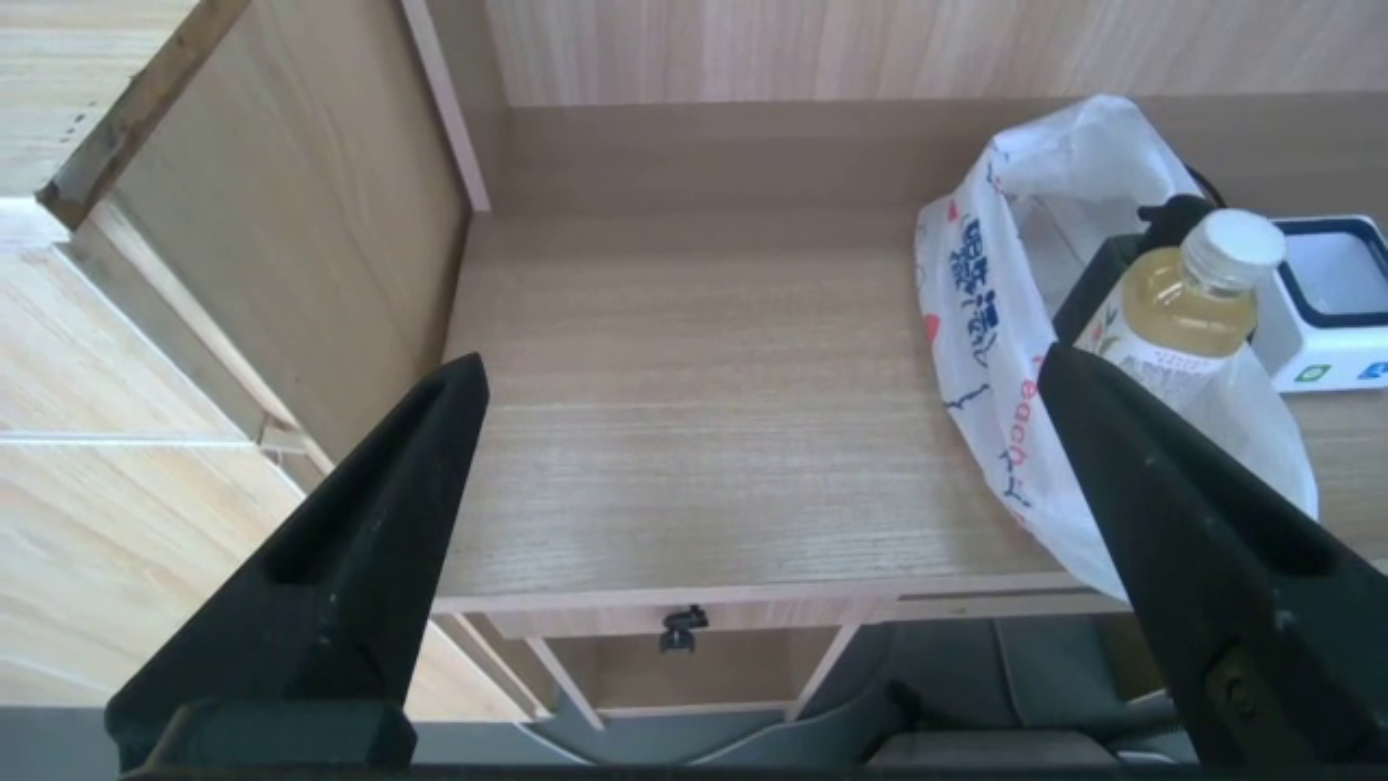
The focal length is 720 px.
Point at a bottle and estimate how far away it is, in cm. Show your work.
Location: (1174, 322)
Opposite edges: (1139, 258), (1246, 339)
Size in pixels = sqrt((1246 - 1139)^2 + (339 - 258)^2) = 134 px
Real size: about 6.5 cm
Distance from the camera = focal length * real size / size in pixels = 720 * 6.5 / 134 = 34.9 cm
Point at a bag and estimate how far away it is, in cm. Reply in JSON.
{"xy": [1068, 172], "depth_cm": 55.8}
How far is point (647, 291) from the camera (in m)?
0.553
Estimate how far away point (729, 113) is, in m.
0.676
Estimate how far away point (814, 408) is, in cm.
49.6
